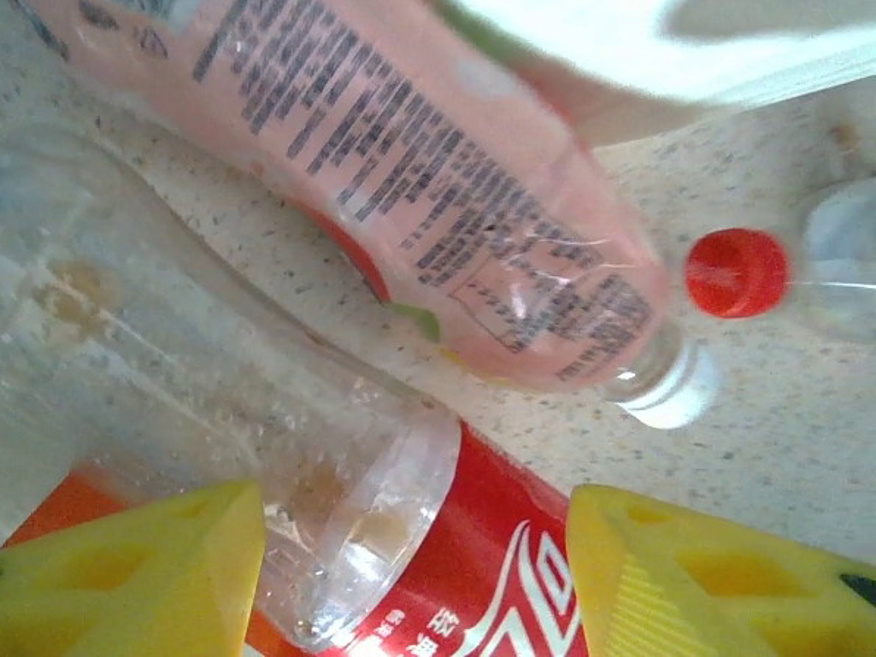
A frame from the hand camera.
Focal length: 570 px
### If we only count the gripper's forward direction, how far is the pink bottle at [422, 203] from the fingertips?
approx. 5.2 centimeters

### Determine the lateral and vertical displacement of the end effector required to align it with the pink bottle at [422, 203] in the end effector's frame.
right 0.1 centimeters, then up 3.6 centimeters

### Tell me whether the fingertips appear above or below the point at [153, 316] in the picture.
below

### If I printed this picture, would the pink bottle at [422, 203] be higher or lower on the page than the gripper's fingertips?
higher

